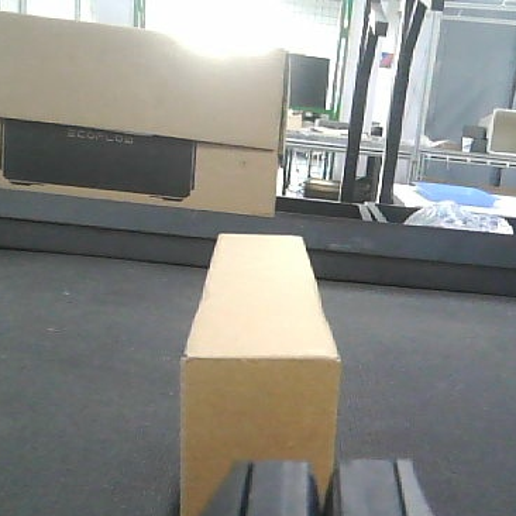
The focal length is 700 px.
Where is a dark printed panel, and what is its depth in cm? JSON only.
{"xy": [97, 158], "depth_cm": 93.2}
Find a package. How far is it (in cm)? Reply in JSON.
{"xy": [258, 368], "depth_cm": 22.8}
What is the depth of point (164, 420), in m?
0.51
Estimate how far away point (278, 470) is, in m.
0.11
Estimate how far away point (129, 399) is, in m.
0.53
